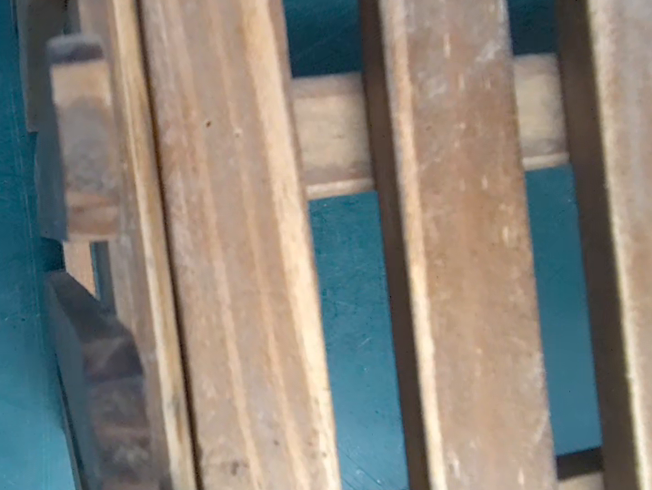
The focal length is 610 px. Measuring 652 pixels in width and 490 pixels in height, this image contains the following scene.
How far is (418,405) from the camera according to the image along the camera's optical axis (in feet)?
0.370

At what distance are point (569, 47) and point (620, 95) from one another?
0.035ft

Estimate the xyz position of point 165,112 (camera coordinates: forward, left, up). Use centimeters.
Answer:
(8.6, 2.3, 1.8)

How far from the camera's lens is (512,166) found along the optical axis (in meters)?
0.114

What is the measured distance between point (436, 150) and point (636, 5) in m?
0.043

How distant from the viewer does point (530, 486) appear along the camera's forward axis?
12.2cm

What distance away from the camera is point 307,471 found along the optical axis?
10.2 centimetres

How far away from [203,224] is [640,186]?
77mm

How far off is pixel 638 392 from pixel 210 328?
0.260ft

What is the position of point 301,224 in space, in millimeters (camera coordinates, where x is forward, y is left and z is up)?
(98, 5, 3)

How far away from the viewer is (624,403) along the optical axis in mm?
132

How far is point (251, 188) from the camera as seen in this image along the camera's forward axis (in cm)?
9.4

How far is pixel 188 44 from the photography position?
87 mm

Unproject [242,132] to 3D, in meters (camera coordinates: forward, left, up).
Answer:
(0.092, 0.013, 0.016)

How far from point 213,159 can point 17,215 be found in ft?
0.502

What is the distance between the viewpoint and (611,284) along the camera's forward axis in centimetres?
12.7

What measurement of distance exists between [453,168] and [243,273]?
39 millimetres

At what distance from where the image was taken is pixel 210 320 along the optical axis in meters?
0.092
